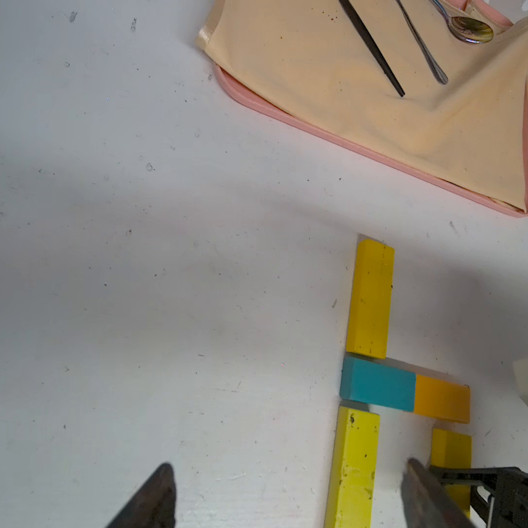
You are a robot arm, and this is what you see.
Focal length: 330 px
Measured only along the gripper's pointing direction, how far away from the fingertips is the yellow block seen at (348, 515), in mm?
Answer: 73
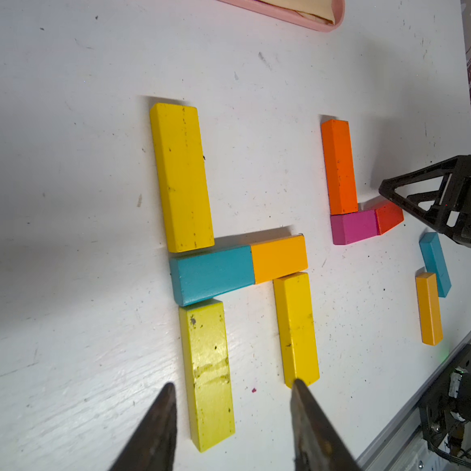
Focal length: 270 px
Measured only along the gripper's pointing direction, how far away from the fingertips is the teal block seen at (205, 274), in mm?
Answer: 93
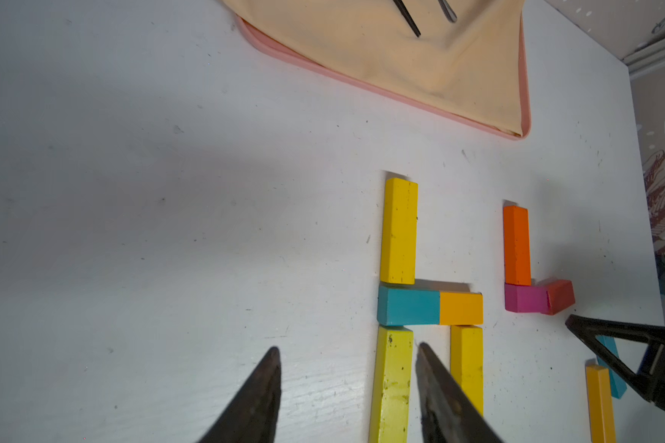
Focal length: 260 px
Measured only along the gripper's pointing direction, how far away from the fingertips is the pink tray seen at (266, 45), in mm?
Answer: 177
